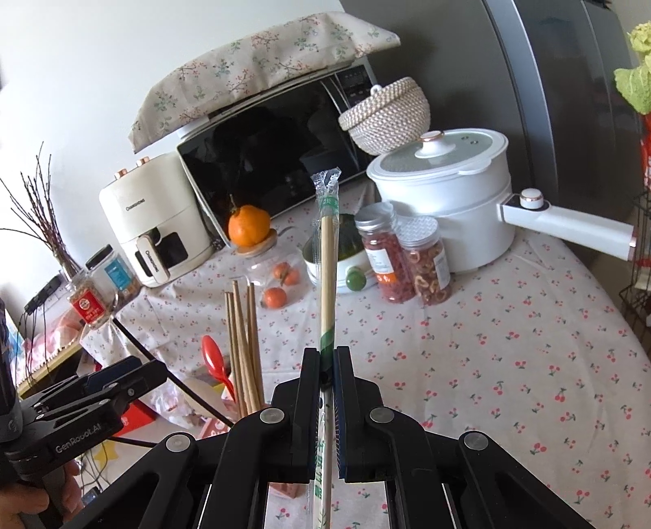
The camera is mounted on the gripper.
Need to know if the spot at pixel [95, 208] is further from the camera than the spot at pixel [235, 438].
Answer:
Yes.
Any idea how far the spot at pixel [173, 340] is from the spot at pixel [235, 438]?
Answer:
Estimated: 743mm.
Which has the larger depth value, the spot at pixel [314, 261] or the spot at pixel [331, 368]?
Answer:
Looks like the spot at pixel [314, 261].
Tell me if the spot at pixel [379, 108] is nearer to the camera than 300mm.
Answer:
No.
Could you estimate how far the spot at pixel [140, 407] is from the camera?
Answer:
Close to 840mm.
Distance of the spot at pixel [173, 340] from the lens?
Answer:
That's 695mm.
What distance is there between the spot at pixel [379, 108] and the spot at pixel [314, 261]?
Answer:
Roughly 288mm.
If you measured straight from the spot at pixel [331, 368] to the spot at pixel [95, 208] with a ruler, what would you get?
Answer:
Just about 1018mm.
